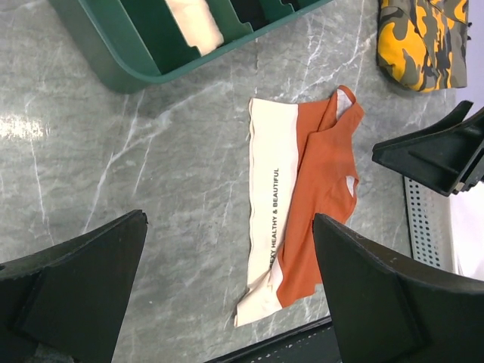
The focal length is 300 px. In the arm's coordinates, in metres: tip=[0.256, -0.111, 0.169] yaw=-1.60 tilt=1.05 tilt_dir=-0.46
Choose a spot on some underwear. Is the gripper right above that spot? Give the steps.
Underwear: pixel (303, 175)
Where the gripper would land: (136, 205)
Gap right in the picture ≈ 0.218 m
Gap up in the picture ≈ 0.036 m
Picture right, in the arm's axes = (cos(yaw), sin(yaw)) = (cos(-1.60), sin(-1.60)) = (-0.029, -1.000)
Picture up, in the arm's axes = (-sin(yaw), cos(yaw)) = (1.000, -0.029)
Move = gap right · picture right + gap up · picture up = 0.218 · (-0.029, -1.000) + 0.036 · (1.000, -0.029) = (0.030, -0.219) m
Target = tip + move = (0.256, -0.111) + (0.030, -0.219) = (0.286, -0.330) m
Length of the move = √(0.030² + (-0.219)²) = 0.221 m
Lined up (within 0.02 m)? 0.221 ≥ 0.02, so no
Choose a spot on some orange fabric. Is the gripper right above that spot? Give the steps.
Orange fabric: pixel (325, 149)
Where the gripper would land: (136, 205)
Gap right in the picture ≈ 0.258 m
Gap up in the picture ≈ 0.076 m
Picture right, in the arm's axes = (cos(yaw), sin(yaw)) = (cos(-1.60), sin(-1.60)) = (-0.029, -1.000)
Picture up, in the arm's axes = (-sin(yaw), cos(yaw)) = (1.000, -0.029)
Move = gap right · picture right + gap up · picture up = 0.258 · (-0.029, -1.000) + 0.076 · (1.000, -0.029) = (0.069, -0.260) m
Target = tip + move = (0.256, -0.111) + (0.069, -0.260) = (0.325, -0.371) m
Length of the move = √(0.069² + (-0.260)²) = 0.269 m
Lined up (within 0.02 m)? 0.269 ≥ 0.02, so no
